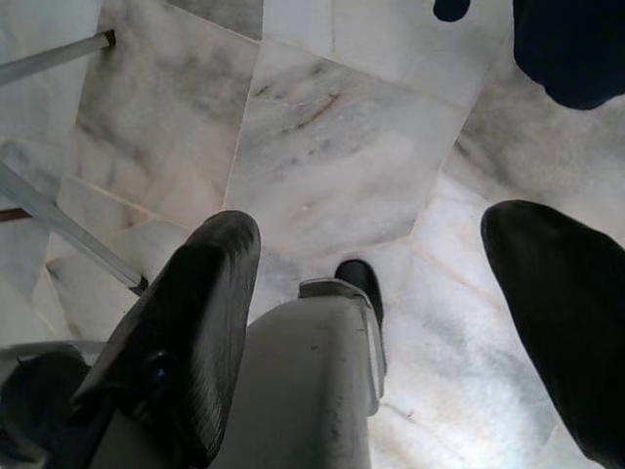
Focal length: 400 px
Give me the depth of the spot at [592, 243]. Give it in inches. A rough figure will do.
3 inches

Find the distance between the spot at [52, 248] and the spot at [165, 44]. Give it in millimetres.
420 millimetres

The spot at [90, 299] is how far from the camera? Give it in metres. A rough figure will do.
0.71 metres

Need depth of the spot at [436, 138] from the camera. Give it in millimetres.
600 millimetres

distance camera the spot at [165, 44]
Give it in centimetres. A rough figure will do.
68 centimetres

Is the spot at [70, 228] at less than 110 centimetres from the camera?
yes

